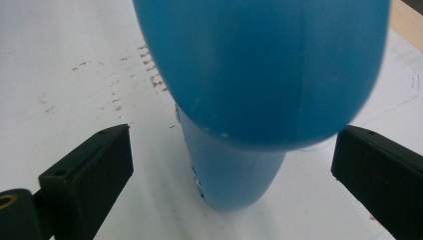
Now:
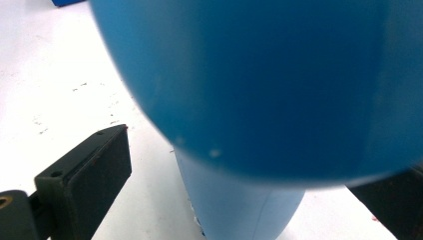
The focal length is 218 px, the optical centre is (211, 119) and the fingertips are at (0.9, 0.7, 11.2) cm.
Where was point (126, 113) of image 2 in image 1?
[127, 92]
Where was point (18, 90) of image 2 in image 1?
[18, 69]
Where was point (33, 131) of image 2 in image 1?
[39, 110]
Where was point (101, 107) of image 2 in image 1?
[101, 86]
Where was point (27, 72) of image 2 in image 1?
[24, 51]
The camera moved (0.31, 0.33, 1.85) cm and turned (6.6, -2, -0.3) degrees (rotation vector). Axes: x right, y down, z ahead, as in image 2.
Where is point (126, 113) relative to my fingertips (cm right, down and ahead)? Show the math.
Match in image 1: (127, 92)
Lens distortion: small
Without the rotation = (127, 92) rotated by (-6.6, 2, 0.3) degrees = (136, 117)
Shift in x = 136 − 126 = 10 px
Pixels from centre = 136 − 211 = -75 px
Depth = (focal length × move right − pixels from centre × move ahead) / shift = (218 × 0.31 − (-75) × 1.85) / 10 = (67.58 − (-138.75)) / 10 = 206.33 / 10 = 20.6 cm
Right of the camera = (x − centre x) × depth / focal length = (126 − 211) × 20.6 / 218 = -8.0 cm
Down from the camera = (y − centre y) × depth / focal length = (113 − 119) × 20.6 / 218 = -0.6 cm
From the fingertips = (right, down, depth) − fingertips = (-8.0, -0.6, 20.6) − (0.9, 0.7, 11.2) = (-8.9, -1.3, 9.4) cm
Would the fingertips close on that exact spot? no
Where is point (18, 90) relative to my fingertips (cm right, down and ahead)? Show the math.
Match in image 1: (18, 69)
Lens distortion: small
Without the rotation = (18, 69) rotated by (-6.6, 2, 0.3) degrees = (35, 95)
Shift in x = 35 − 18 = 17 px
Pixels from centre = 35 − 211 = -176 px
Depth = (focal length × move right − pixels from centre × move ahead) / shift = (218 × 0.31 − (-176) × 1.85) / 17 = (67.58 − (-325.6)) / 17 = 393.18 / 17 = 23.1 cm
Right of the camera ≈ -20.7 cm
Down from the camera ≈ -3.1 cm
From the fingertips = (right, down, depth) − fingertips = (-20.7, -3.1, 23.1) − (0.9, 0.7, 11.2) = (-21.6, -3.8, 11.9) cm
Would the fingertips close on that exact spot? no
